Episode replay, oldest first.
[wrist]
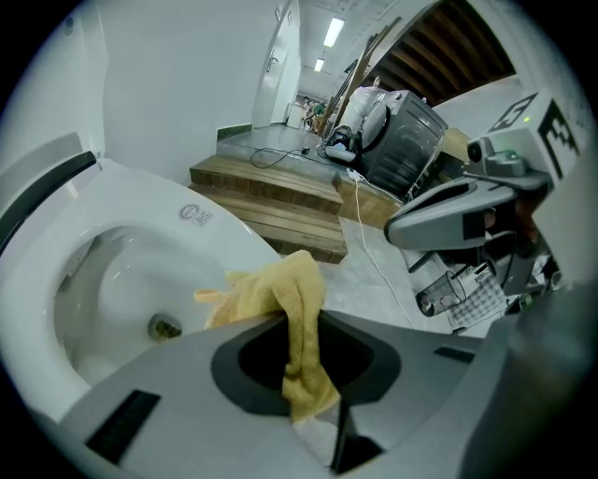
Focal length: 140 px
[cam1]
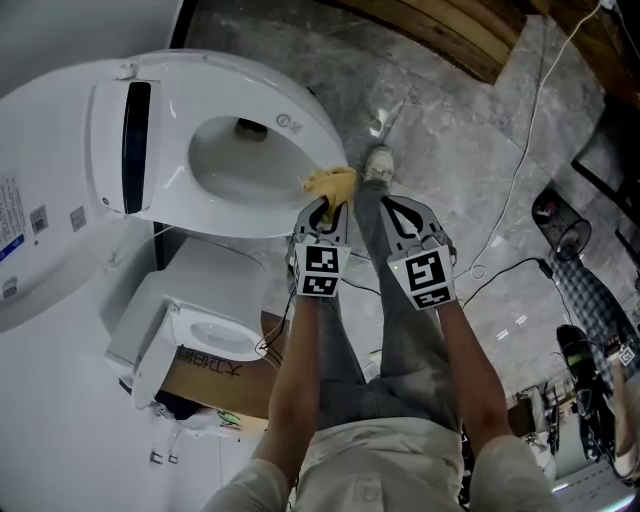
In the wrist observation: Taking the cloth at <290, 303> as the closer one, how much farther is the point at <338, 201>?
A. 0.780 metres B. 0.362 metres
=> A
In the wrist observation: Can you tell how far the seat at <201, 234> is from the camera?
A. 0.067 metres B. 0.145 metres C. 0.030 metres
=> B
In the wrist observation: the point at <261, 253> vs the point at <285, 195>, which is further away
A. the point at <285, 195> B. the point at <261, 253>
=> A
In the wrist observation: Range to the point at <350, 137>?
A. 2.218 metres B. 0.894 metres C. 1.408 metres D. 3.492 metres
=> C
